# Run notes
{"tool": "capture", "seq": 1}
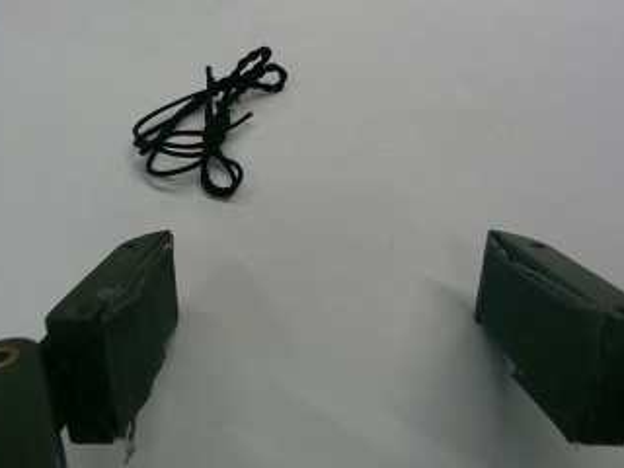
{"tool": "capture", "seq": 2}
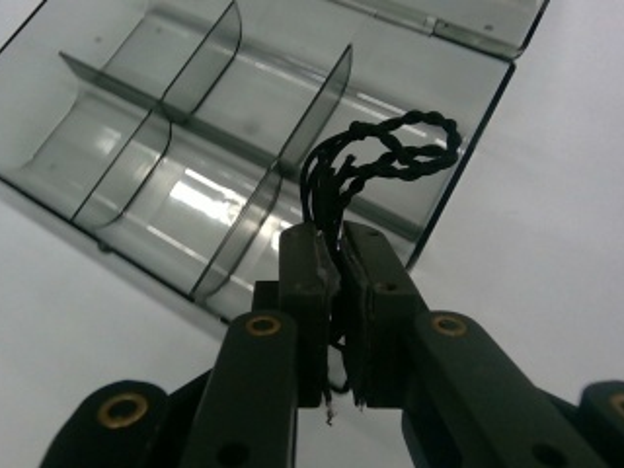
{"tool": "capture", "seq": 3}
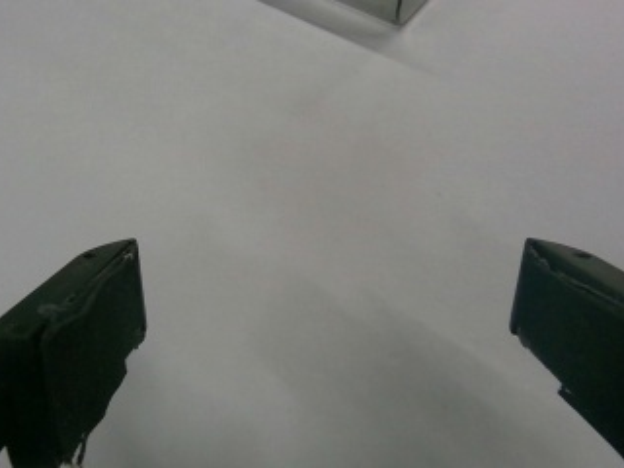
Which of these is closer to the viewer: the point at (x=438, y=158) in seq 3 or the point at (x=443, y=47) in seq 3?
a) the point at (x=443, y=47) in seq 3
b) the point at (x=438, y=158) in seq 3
b)
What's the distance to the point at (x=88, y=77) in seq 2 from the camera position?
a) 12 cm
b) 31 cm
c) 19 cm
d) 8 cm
c)
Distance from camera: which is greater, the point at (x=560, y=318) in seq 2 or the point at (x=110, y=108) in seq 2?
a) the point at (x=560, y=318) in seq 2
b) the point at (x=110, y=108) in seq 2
b)
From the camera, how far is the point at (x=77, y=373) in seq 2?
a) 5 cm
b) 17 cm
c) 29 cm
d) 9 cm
b)
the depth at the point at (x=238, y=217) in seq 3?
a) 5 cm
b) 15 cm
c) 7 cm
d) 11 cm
b)
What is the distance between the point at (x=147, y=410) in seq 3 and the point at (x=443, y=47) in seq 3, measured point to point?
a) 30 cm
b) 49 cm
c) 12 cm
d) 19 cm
d)
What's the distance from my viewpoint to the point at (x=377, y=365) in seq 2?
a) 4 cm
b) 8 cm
b)
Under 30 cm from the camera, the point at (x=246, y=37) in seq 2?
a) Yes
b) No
a)
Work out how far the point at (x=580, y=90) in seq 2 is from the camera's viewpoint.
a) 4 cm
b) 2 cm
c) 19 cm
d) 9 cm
c)
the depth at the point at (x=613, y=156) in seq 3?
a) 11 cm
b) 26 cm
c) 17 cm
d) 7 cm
c)
